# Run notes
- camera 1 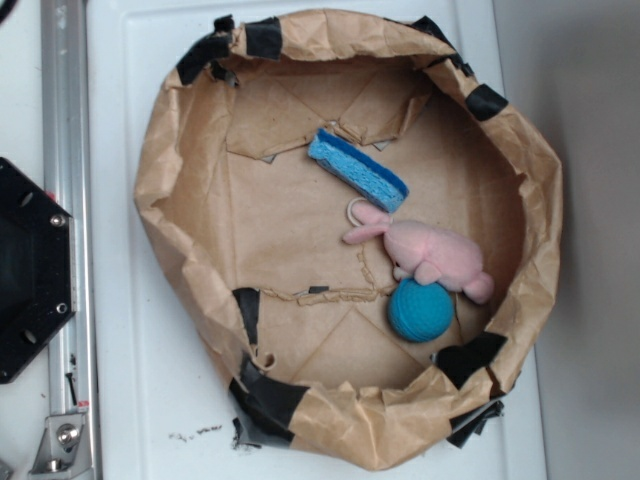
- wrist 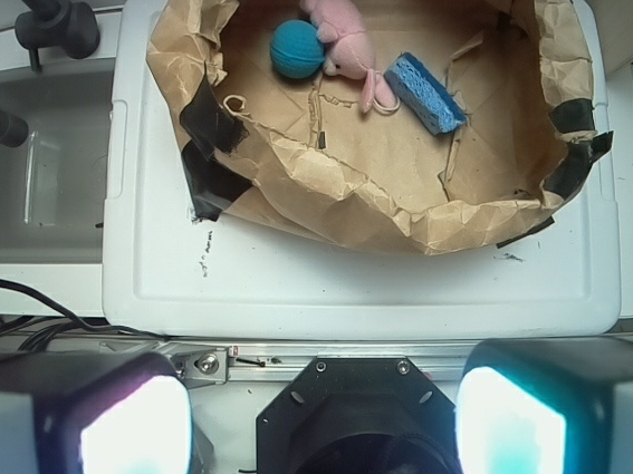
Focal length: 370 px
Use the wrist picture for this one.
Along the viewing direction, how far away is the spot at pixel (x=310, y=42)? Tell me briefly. The depth is 29.0cm.
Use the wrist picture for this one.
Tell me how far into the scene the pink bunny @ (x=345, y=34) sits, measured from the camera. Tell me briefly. Close to 28.9cm.
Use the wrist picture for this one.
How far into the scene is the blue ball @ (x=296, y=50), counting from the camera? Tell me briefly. It's roughly 28.9cm from the lens.
